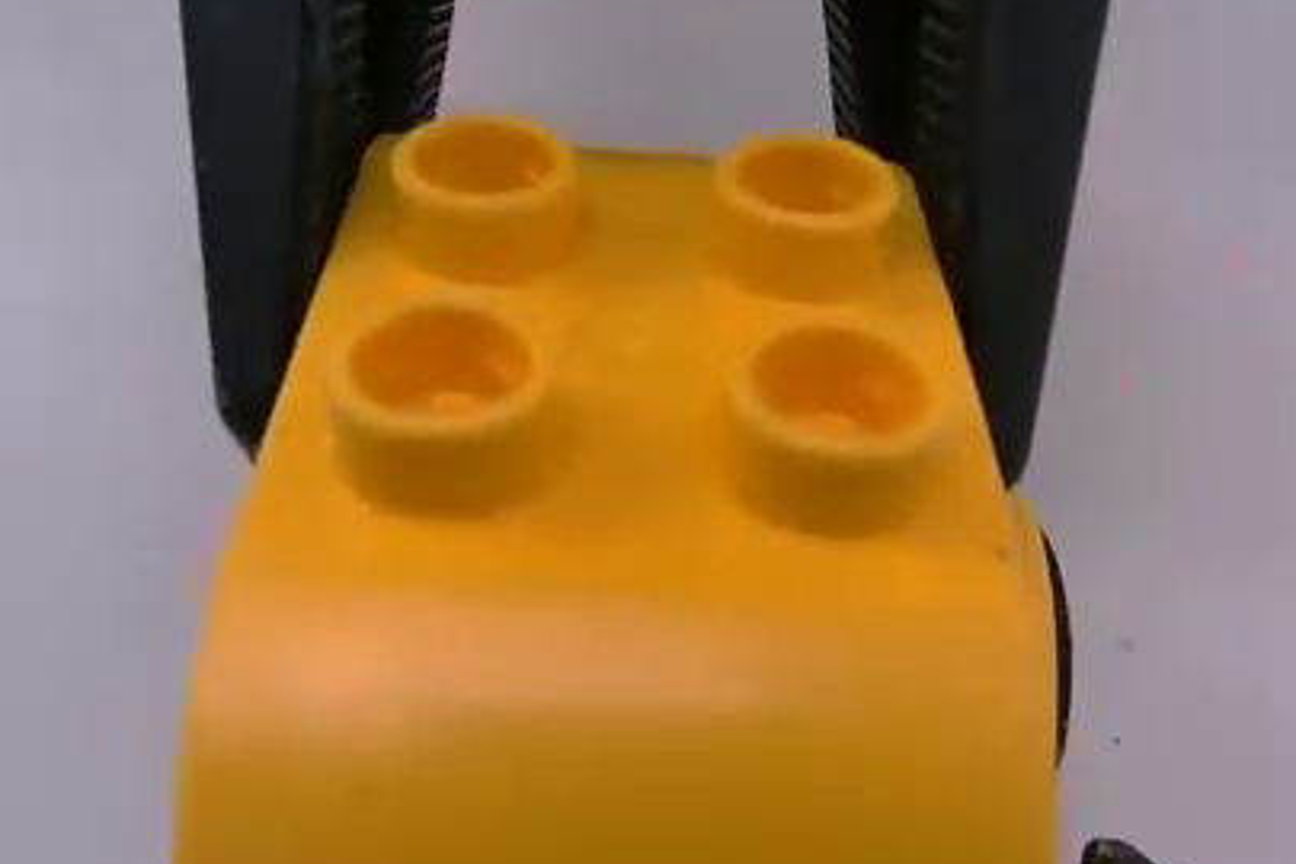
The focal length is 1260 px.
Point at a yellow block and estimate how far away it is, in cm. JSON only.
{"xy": [619, 862], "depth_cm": 4.7}
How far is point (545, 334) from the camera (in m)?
0.065
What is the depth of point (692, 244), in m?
0.071
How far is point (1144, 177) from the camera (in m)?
0.185
